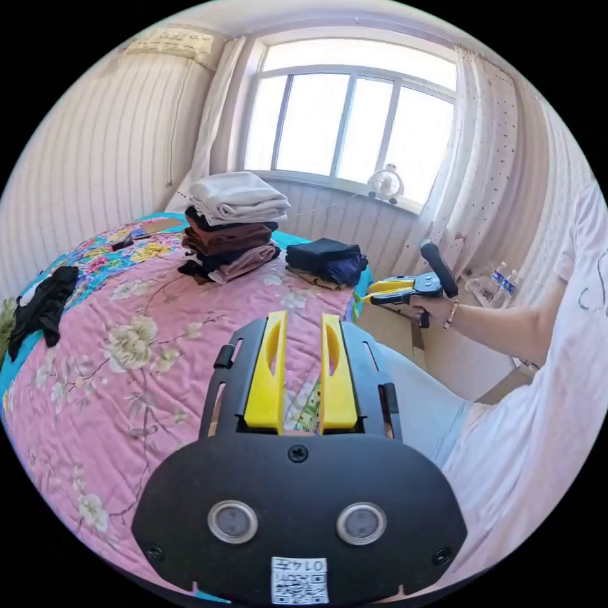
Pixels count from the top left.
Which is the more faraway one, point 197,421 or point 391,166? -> point 391,166
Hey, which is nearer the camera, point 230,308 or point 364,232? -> point 230,308
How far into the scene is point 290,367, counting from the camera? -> 0.43 m
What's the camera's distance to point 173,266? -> 0.70 m
